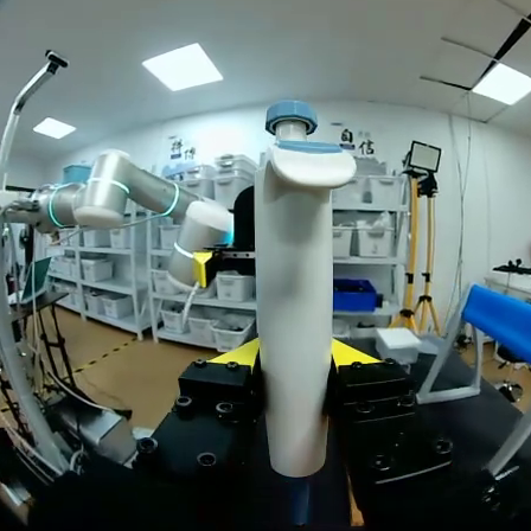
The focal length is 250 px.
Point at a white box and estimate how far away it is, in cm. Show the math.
Location: (343, 234)
Endpoints: (342, 226), (342, 256)
Span in the image = 256 - 226 = 30 px
Actual span ≈ 22.6 cm
Distance = focal length * actual span / span in the image = 250 * 22.6 / 30 = 188.3 cm
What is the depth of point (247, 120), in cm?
251.4
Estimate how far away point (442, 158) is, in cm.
228.5
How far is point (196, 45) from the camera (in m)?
1.364
